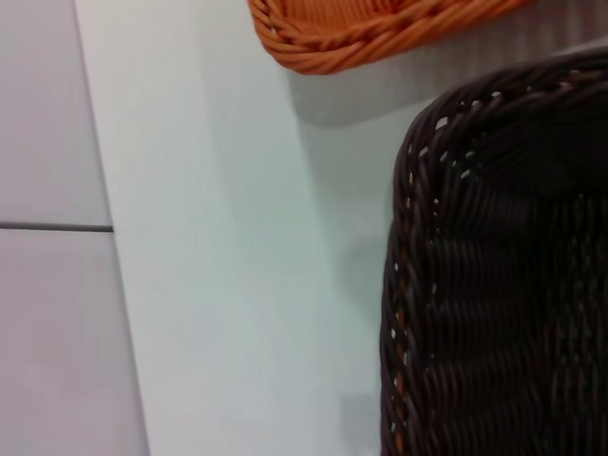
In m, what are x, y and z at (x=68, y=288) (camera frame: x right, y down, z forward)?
(-0.159, 0.040, 0.406)

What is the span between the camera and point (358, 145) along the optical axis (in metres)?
0.312

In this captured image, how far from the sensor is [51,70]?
1.405ft

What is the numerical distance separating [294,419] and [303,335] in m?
0.053

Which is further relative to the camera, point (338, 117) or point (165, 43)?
point (165, 43)

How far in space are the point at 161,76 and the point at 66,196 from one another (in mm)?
112

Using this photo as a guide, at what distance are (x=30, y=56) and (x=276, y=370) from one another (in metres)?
0.281

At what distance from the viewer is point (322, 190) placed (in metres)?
0.328

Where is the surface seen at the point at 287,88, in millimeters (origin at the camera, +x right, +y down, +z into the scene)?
(-6, -83, 340)

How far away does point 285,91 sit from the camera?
34.1cm

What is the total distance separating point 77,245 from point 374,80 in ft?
0.804

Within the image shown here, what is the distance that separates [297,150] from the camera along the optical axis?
13.29 inches

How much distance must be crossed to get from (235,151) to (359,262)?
11.1cm

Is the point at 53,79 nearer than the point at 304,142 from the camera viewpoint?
No

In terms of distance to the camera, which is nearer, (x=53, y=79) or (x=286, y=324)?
(x=286, y=324)

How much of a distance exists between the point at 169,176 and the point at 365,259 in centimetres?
15.8

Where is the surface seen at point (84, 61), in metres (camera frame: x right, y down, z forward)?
(-0.161, -0.128, 0.442)

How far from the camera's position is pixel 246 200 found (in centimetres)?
36.0

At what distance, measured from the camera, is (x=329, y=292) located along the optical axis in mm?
330

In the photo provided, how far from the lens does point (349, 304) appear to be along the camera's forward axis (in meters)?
0.322

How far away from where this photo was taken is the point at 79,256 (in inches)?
16.46
